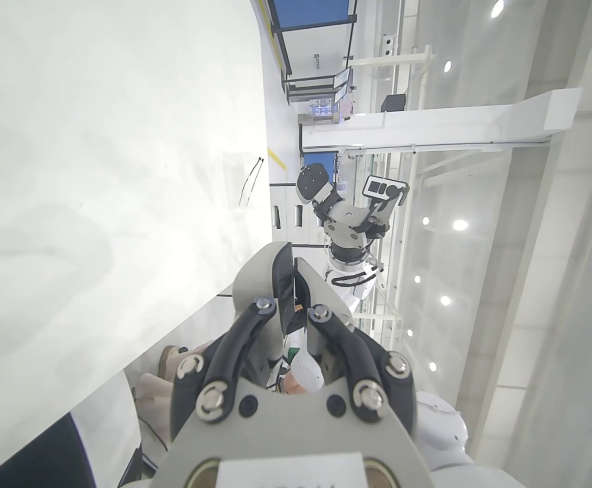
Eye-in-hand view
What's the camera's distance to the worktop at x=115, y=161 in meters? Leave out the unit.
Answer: 0.17
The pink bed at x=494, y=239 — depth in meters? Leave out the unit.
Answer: not in the image
